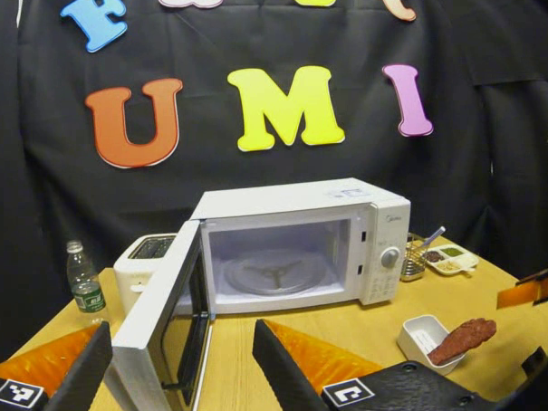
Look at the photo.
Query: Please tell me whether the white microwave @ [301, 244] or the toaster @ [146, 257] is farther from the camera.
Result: the white microwave
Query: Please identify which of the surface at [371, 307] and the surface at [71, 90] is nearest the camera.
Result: That would be the surface at [371, 307].
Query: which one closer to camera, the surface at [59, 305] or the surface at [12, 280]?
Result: The surface at [12, 280], it seems.
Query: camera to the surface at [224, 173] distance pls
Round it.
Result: It's roughly 82 cm from the lens.
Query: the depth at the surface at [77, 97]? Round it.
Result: It's about 66 cm away.
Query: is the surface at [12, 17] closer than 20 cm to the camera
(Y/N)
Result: N
